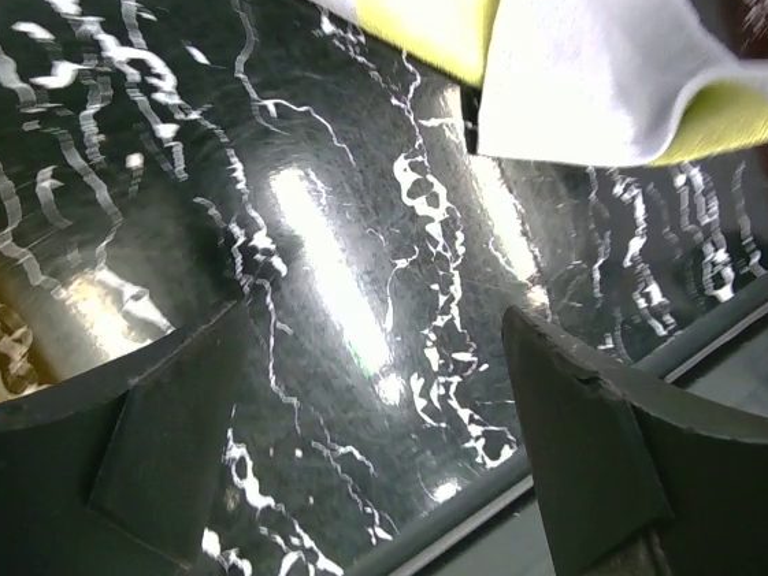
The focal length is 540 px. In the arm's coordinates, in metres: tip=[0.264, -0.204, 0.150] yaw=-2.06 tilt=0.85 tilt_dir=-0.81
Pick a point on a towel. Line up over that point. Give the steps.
Towel: pixel (566, 18)
Spot straight below the gripper: (286, 270)
Error right in the image ≈ 0.157 m
Error up in the image ≈ 0.145 m
Image right, in the arm's axes = (cos(yaw), sin(yaw)) = (cos(-2.06), sin(-2.06)) = (-0.470, -0.883)
Image up, in the arm's axes = (-sin(yaw), cos(yaw)) = (0.883, -0.470)
Move = error right · image right + error up · image up = 0.157 · (-0.470, -0.883) + 0.145 · (0.883, -0.470) = (0.054, -0.207) m
Target = tip + move = (0.264, -0.204) + (0.054, -0.207) = (0.318, -0.411) m
Distance to move = √(0.054² + (-0.207)²) = 0.214 m
Already lined up (within 0.02 m)? 0.214 ≥ 0.02, so no
